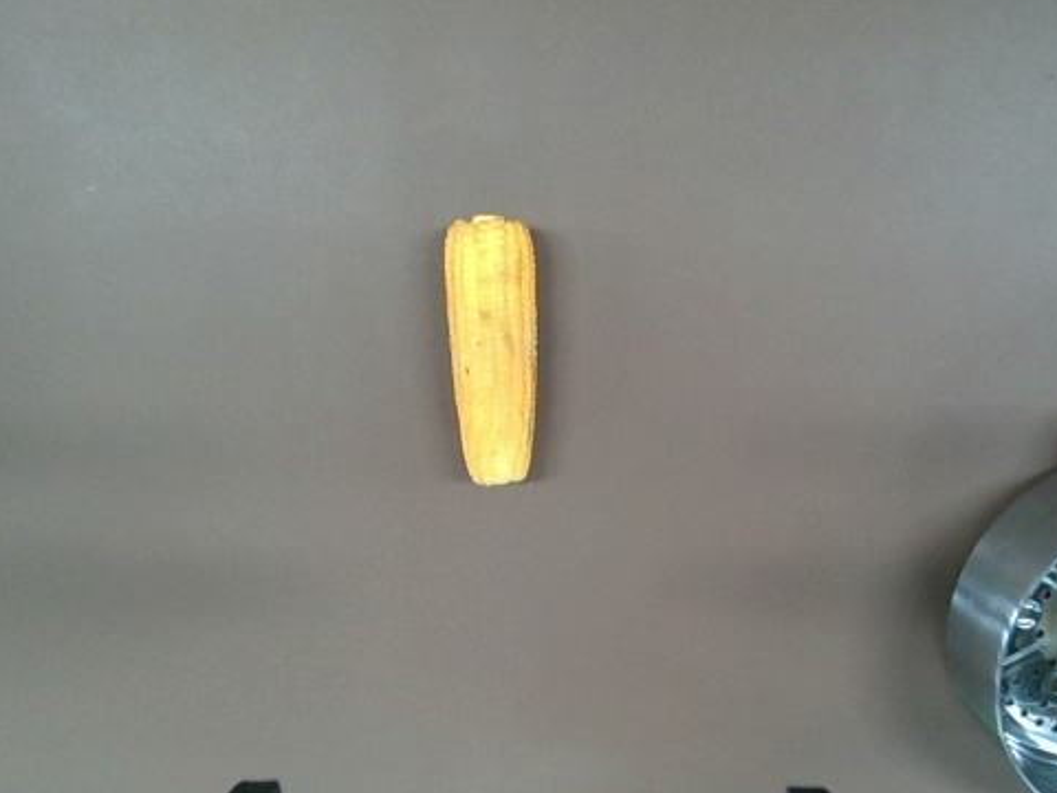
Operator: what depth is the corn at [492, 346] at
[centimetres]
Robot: Roughly 48.2 cm from the viewpoint.
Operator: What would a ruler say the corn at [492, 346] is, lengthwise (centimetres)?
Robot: Roughly 15.4 cm at its longest.
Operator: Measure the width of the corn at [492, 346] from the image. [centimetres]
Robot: Looks like 5.0 cm.
